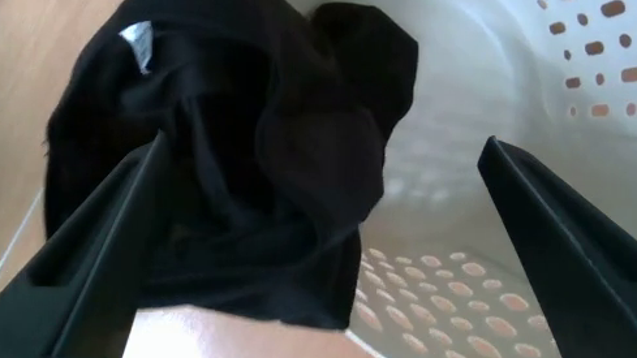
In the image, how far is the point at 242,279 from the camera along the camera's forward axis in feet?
0.615

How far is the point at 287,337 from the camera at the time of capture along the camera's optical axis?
534 millimetres

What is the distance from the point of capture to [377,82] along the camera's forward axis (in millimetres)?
469

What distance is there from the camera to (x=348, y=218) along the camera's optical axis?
200 millimetres

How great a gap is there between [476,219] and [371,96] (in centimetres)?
20.0

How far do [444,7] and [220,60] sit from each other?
1.305 ft

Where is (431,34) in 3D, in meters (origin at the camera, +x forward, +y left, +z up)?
(0.505, -0.135, 0.172)

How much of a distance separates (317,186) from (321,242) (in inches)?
1.08

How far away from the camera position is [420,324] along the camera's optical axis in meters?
0.299

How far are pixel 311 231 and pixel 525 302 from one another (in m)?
0.266

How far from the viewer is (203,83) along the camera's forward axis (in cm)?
17.0

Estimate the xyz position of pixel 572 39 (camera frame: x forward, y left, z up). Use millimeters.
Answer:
(439, -260, 143)

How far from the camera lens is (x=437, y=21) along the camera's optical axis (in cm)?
49.9

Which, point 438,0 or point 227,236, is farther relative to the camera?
point 438,0

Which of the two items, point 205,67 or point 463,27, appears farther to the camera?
point 463,27

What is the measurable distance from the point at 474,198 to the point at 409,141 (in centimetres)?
11.0

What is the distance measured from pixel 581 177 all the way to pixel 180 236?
40.9 centimetres

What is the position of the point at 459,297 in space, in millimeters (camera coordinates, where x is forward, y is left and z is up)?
(378, -123, -104)

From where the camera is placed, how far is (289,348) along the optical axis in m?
0.537

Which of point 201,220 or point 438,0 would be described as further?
point 438,0

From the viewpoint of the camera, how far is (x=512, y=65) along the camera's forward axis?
1.630 feet
